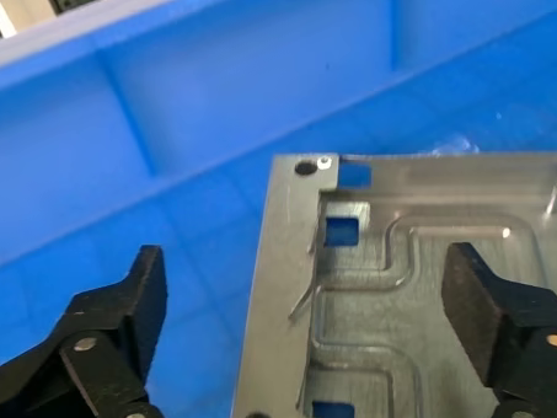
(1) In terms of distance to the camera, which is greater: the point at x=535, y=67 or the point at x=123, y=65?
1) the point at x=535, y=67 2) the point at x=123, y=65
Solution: 1) the point at x=535, y=67
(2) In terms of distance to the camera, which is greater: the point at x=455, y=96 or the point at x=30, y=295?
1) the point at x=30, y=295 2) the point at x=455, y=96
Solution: 2) the point at x=455, y=96
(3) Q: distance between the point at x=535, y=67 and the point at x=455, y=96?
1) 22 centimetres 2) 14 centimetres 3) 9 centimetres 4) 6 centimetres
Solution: 4) 6 centimetres
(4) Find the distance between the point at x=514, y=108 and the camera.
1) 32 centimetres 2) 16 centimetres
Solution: 1) 32 centimetres
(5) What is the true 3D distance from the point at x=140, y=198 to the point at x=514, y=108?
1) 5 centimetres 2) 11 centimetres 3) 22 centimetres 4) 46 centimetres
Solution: 3) 22 centimetres
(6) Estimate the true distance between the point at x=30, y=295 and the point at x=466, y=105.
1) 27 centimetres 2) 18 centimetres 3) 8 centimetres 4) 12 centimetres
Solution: 1) 27 centimetres
